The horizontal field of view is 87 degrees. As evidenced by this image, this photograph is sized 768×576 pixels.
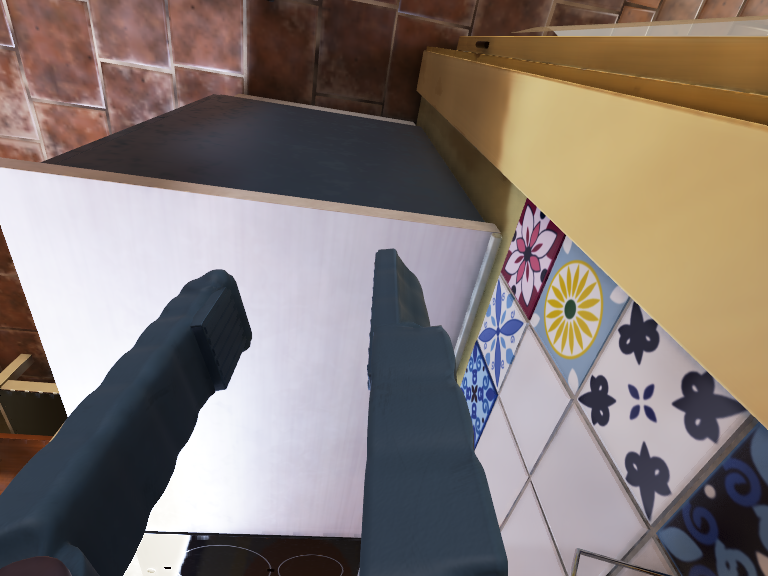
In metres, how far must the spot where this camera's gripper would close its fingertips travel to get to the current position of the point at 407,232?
0.335

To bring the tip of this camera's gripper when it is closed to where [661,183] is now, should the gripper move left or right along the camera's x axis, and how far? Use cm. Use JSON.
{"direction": "right", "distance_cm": 17.0}

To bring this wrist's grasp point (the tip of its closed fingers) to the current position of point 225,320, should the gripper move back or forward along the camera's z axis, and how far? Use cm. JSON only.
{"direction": "back", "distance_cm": 2.4}

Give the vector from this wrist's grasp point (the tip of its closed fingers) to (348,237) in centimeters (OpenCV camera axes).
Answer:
(-4.3, -6.3, 32.5)

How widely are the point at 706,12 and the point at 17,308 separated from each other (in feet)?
8.434

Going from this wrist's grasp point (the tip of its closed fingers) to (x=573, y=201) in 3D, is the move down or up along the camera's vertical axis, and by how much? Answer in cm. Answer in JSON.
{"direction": "up", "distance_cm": 7.0}

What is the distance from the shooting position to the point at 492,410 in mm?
485

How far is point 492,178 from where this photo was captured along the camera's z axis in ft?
1.917

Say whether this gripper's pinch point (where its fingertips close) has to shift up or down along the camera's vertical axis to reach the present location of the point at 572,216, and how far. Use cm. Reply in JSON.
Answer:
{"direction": "up", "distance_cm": 5.8}

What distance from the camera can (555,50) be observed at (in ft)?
1.951

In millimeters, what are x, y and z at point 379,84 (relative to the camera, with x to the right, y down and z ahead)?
(-14, -623, 1248)

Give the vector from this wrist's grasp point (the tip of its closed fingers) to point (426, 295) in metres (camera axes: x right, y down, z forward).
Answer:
(0.062, 0.012, 0.378)

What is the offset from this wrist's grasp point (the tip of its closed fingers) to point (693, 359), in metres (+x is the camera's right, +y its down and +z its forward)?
(0.173, 0.041, 0.031)

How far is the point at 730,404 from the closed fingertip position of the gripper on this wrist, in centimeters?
18.4

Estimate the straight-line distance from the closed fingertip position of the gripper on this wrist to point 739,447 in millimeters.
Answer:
190

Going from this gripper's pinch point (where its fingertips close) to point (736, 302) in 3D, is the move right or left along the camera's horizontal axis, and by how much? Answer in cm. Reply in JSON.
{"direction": "right", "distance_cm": 16.9}

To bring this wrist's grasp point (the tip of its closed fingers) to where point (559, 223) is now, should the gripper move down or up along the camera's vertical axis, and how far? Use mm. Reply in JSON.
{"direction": "up", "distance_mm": 55}

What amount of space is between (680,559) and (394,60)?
1.299 meters

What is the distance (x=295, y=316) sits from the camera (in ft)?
1.900

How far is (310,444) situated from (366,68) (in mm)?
1063
